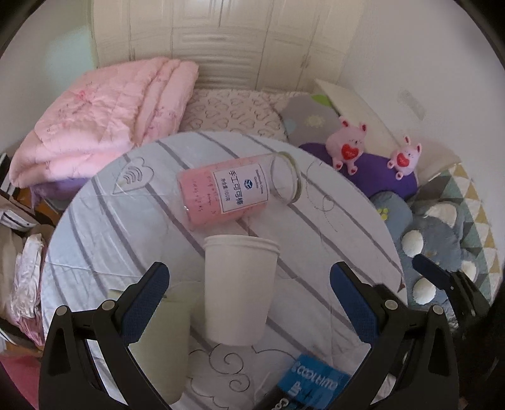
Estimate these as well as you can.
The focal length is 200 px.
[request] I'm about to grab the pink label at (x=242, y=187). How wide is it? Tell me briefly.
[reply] 0.050 meters or so.
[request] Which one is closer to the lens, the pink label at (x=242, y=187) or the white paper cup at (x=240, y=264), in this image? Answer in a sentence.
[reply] That would be the white paper cup.
